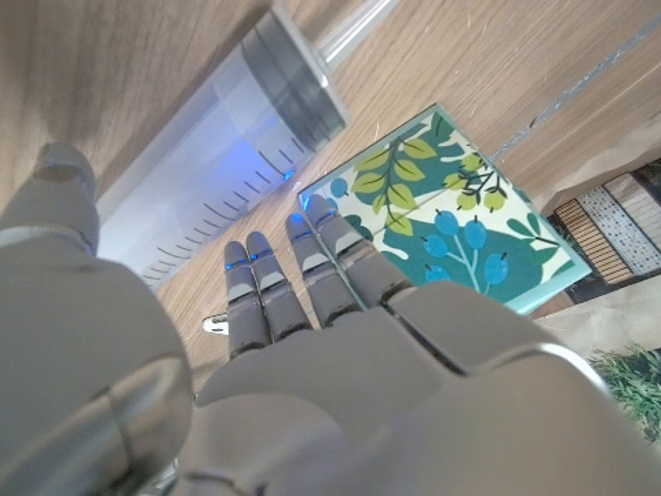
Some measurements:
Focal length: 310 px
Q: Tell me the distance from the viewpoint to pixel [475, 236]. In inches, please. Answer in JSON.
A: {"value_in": 7.2}
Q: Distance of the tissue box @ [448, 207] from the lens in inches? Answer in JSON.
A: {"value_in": 7.5}
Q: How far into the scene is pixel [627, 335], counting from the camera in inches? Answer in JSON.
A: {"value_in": 18.2}
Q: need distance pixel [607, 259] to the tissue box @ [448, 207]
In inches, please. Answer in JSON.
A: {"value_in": 16.7}
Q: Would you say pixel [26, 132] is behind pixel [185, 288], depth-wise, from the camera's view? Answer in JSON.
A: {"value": false}
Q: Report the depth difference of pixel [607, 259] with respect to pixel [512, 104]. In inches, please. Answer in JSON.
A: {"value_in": 8.2}
